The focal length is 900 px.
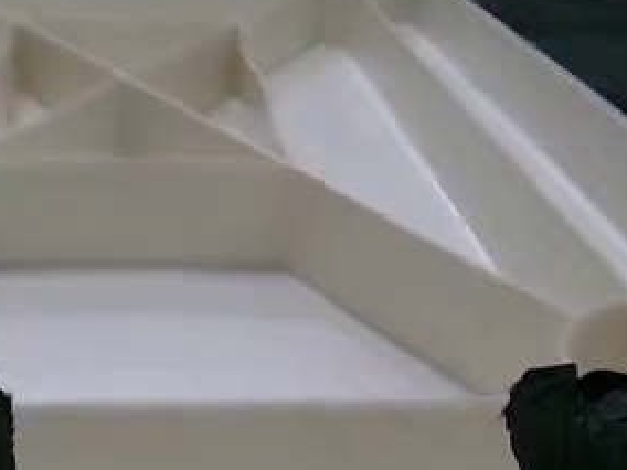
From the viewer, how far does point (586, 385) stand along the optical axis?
9.6 centimetres

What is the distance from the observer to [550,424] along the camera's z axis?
95 mm

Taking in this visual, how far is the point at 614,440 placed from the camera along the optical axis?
0.270ft

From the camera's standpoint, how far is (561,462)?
9.2 centimetres
